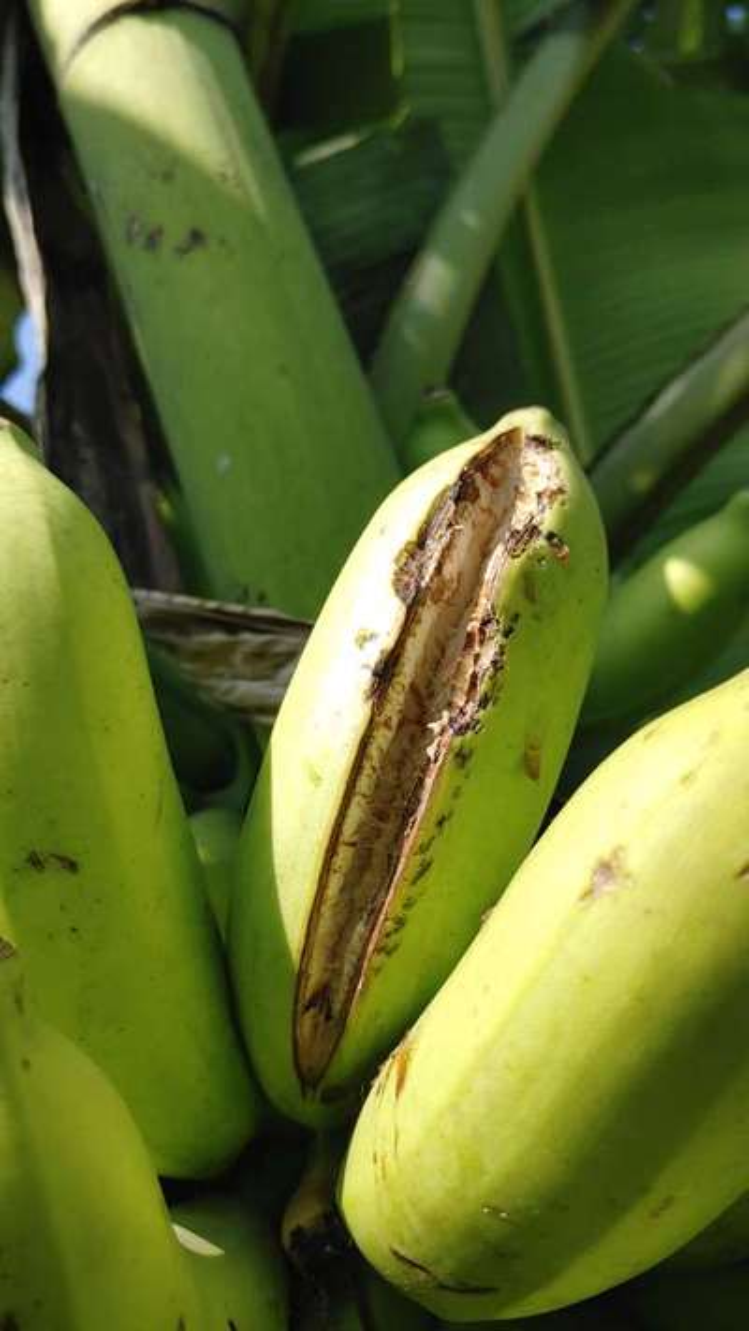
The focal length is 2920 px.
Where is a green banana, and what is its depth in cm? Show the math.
Pixel: (414, 757)
Endpoints: (279, 1105), (543, 414)
Apparent span = √((543 − 279)² + (1105 − 414)²) = 740 px
Physical span ≈ 11.4 cm
Distance from the camera = focal length × physical span ÷ apparent span = 2920 × 11.4 ÷ 740 = 45.0 cm
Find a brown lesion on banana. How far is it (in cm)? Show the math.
Pixel: (418, 721)
Endpoints: (300, 1081), (519, 429)
Apparent span = √((519 − 300)² + (1081 − 429)²) = 688 px
Physical span ≈ 10.6 cm
Distance from the camera = focal length × physical span ÷ apparent span = 2920 × 10.6 ÷ 688 = 45.0 cm
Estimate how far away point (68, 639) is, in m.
0.432
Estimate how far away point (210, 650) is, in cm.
53.5
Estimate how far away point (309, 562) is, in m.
0.586
